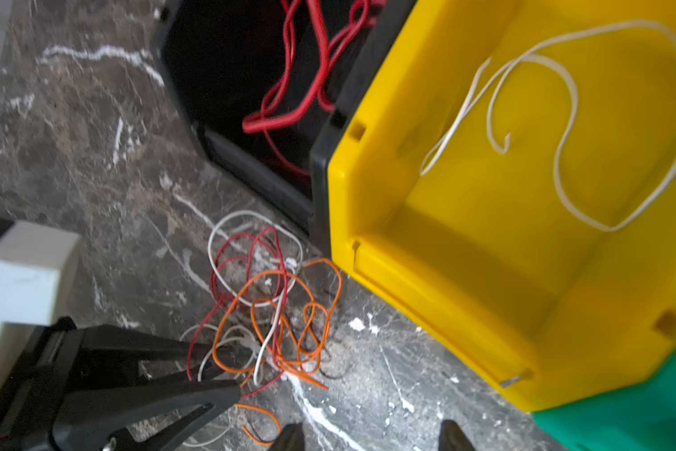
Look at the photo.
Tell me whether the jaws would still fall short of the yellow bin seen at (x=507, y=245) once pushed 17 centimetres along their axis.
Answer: No.
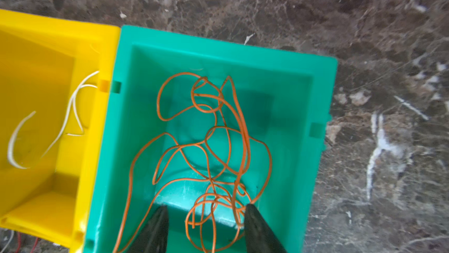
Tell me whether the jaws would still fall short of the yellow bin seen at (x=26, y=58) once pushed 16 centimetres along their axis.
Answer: No.
